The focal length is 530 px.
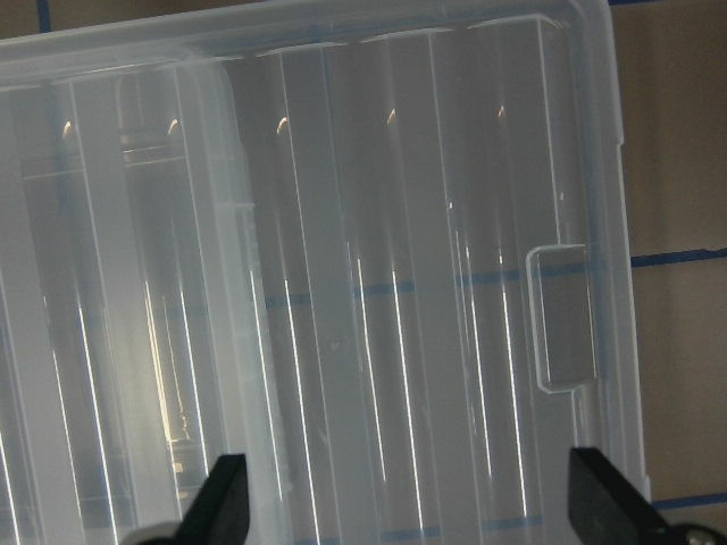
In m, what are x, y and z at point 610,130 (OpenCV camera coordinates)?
(0.136, -0.079, 0.293)

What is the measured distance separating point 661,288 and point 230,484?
1.579 ft

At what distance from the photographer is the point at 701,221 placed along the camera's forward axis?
0.490 metres

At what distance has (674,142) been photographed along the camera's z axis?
0.484m

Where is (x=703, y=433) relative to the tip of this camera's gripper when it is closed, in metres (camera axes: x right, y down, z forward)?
(0.314, 0.098, 0.347)

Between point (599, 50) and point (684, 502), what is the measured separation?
451 mm

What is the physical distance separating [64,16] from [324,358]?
387 millimetres

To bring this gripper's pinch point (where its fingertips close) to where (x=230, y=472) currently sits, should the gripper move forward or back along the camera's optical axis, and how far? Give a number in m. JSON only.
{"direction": "back", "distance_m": 0.027}

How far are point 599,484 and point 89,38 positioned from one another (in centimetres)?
33.5

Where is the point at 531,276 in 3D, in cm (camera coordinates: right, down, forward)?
(11.7, 0.3, 37.5)

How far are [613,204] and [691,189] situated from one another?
0.251 metres

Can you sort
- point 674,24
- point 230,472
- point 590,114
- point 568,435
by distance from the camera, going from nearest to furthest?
point 230,472 → point 590,114 → point 568,435 → point 674,24

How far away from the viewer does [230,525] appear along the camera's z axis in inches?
5.06

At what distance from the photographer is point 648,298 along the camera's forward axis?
1.626 feet

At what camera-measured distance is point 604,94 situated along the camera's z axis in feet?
0.958

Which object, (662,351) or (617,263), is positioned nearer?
(617,263)

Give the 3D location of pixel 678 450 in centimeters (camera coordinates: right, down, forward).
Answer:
(30.2, 17.2, 50.9)

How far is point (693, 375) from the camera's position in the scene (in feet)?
1.647

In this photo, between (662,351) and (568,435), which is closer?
(568,435)

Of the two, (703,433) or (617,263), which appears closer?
(617,263)

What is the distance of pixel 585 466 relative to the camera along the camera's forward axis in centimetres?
13.4

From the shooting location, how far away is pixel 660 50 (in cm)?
47.7

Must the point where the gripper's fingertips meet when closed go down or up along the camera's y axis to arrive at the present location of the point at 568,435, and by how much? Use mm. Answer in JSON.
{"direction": "down", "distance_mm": 60}

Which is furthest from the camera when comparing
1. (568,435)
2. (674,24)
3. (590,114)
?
(674,24)

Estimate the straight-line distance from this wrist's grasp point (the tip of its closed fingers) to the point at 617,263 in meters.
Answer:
0.204

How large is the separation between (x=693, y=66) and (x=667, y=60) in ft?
0.082

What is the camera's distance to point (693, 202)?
0.489m
